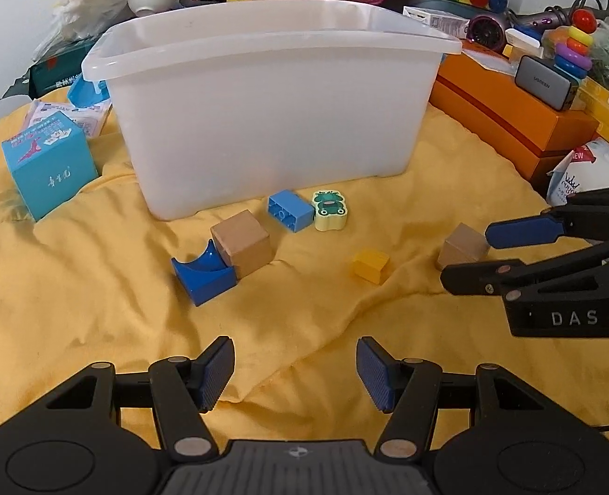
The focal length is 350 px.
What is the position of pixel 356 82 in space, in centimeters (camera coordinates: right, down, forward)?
(3.7, -11.7, 22.6)

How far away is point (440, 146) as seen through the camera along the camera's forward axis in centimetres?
35.3

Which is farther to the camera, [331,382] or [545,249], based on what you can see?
[545,249]

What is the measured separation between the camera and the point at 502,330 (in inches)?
8.19

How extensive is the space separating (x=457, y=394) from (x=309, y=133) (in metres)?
0.210

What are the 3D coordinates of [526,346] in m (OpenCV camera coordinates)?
(0.155, 0.067, 0.199)

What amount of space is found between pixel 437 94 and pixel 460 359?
1.258 ft

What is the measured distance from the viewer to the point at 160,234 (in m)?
0.239

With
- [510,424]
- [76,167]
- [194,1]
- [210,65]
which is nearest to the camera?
[510,424]

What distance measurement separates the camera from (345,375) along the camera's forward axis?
0.186m

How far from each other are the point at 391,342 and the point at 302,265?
82 millimetres

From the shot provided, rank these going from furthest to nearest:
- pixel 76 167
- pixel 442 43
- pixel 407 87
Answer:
pixel 76 167, pixel 407 87, pixel 442 43

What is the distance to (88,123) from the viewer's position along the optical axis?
13.55 inches

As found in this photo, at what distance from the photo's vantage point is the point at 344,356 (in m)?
0.194

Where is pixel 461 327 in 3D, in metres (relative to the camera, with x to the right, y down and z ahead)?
(0.104, 0.052, 0.209)

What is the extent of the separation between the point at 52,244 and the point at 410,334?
0.276 meters

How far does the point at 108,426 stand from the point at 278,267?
182mm

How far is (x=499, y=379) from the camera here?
0.080m

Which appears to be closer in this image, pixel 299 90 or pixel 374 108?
pixel 299 90

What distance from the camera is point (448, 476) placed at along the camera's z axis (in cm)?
4.9

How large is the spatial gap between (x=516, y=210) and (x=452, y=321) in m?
0.155

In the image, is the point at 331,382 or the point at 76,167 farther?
the point at 76,167

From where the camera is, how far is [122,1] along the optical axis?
0.440 meters
